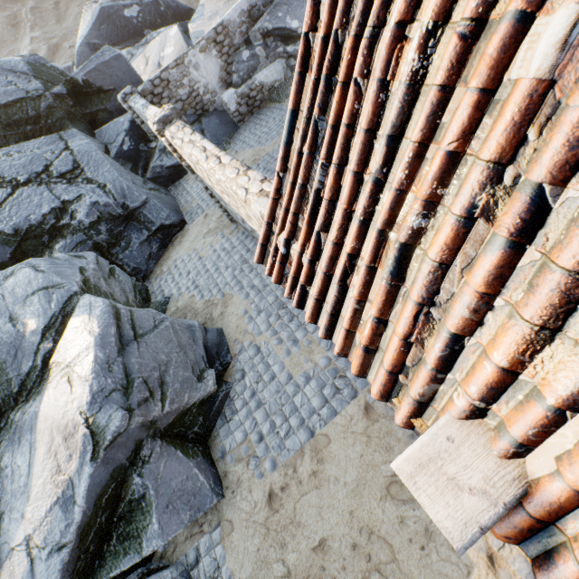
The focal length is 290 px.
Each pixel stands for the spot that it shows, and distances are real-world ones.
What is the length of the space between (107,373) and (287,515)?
344cm

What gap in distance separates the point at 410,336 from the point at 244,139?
12.2 m

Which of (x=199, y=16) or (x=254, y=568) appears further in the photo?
(x=199, y=16)

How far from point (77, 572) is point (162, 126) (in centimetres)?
778

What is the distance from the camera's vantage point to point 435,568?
10.9 ft

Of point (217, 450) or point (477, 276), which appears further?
point (217, 450)

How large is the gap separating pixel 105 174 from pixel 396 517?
10829 mm

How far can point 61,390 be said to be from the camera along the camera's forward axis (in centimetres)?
461

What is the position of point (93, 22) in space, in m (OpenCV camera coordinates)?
(-10.68, -14.58, 15.79)

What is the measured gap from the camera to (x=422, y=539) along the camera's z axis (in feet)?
11.5

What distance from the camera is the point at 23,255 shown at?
8.08 metres

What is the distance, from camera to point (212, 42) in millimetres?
11227

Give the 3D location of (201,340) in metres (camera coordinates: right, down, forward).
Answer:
(-1.86, 1.08, 6.11)

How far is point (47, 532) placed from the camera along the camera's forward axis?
377cm

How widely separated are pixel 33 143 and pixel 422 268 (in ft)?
41.8

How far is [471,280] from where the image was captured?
1249 mm

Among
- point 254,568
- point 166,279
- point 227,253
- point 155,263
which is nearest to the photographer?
point 254,568

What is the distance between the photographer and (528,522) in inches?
45.0

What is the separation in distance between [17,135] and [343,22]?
1383 cm

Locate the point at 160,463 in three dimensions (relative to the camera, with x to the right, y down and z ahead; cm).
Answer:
(-194, 262, 435)

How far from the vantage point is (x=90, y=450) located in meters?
3.88

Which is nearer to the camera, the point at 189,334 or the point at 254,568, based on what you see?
the point at 254,568

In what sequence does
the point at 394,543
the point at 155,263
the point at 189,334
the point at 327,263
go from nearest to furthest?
the point at 327,263 < the point at 394,543 < the point at 189,334 < the point at 155,263
